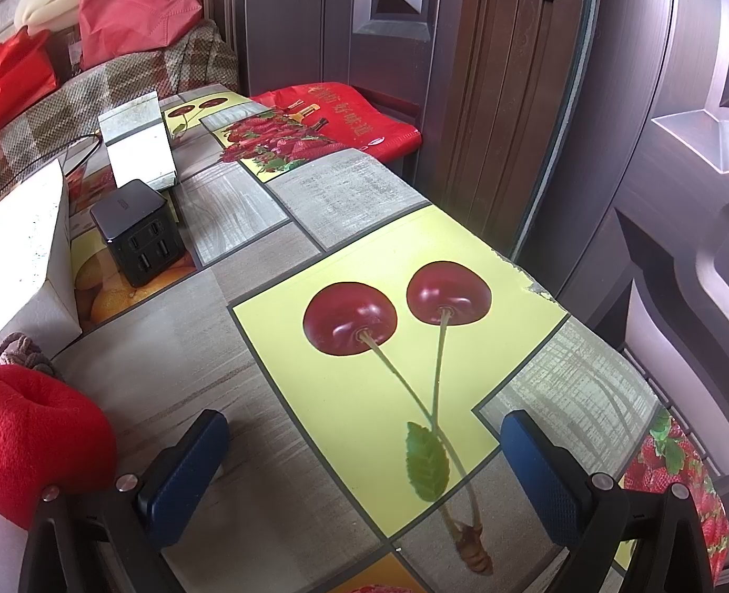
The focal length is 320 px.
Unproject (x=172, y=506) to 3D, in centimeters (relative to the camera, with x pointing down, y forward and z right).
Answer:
(5.3, 6.0, -5.0)

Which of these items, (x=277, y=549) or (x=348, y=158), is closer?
(x=277, y=549)

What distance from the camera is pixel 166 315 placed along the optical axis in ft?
0.46

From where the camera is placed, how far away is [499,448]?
99 millimetres

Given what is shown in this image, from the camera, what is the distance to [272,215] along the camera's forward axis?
18.3 centimetres

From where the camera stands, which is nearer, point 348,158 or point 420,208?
point 420,208

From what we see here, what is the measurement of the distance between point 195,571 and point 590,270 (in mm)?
460

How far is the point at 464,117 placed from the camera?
0.874 feet

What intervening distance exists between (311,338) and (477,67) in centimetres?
26.9

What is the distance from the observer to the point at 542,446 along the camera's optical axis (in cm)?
7.6

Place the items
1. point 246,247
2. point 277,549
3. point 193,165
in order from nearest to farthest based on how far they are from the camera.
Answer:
point 277,549 < point 246,247 < point 193,165

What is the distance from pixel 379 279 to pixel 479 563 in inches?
4.93

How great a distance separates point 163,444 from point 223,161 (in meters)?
0.22

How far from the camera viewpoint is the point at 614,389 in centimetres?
10.7

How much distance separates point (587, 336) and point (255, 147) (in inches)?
10.62

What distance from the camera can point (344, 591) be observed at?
0.07 metres

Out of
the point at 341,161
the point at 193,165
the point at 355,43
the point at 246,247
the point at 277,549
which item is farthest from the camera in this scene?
the point at 355,43

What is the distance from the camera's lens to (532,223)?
0.28 m

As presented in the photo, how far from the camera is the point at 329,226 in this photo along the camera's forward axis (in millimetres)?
175

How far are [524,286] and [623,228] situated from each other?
0.27 metres

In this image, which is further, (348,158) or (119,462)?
(348,158)

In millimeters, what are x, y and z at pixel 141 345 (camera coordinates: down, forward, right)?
(21, 127, -107)

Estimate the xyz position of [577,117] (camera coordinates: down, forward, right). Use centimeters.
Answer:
(-20.7, 26.5, 23.7)
